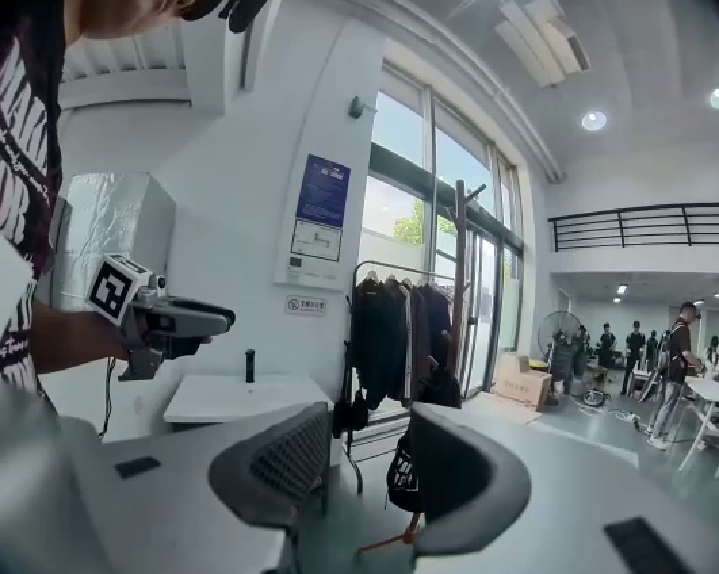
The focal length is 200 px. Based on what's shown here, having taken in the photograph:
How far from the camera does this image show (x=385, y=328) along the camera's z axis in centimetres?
115.0

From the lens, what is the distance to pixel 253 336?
105.9cm

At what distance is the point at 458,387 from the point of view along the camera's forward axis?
1.769 ft

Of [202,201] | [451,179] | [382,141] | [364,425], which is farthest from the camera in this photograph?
[451,179]

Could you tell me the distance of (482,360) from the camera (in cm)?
265.5

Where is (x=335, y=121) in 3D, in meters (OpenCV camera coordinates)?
(-0.188, -1.218, 1.294)

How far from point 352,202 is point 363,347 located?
0.953 metres

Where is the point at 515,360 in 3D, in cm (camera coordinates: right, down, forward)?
(225.2, 103.3, 237.3)

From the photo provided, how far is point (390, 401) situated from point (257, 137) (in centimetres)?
251.3

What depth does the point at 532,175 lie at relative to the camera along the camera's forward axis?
10.863 feet

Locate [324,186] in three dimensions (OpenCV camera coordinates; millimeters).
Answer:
(-227, -647, 1249)

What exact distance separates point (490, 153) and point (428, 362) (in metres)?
4.111

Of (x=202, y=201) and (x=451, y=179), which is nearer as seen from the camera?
(x=202, y=201)

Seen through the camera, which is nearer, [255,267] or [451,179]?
[255,267]

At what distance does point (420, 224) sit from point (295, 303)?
1.597 meters

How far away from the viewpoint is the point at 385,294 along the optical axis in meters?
1.218

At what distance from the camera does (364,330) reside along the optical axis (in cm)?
124.4

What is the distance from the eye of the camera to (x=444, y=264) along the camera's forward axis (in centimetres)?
223.7

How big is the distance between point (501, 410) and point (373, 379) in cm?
225.3

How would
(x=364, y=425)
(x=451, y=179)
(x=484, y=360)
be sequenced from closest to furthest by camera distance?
1. (x=364, y=425)
2. (x=451, y=179)
3. (x=484, y=360)

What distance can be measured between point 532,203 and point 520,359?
304.4 centimetres

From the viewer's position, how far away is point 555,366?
240.8 centimetres

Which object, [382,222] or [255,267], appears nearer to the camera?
[255,267]
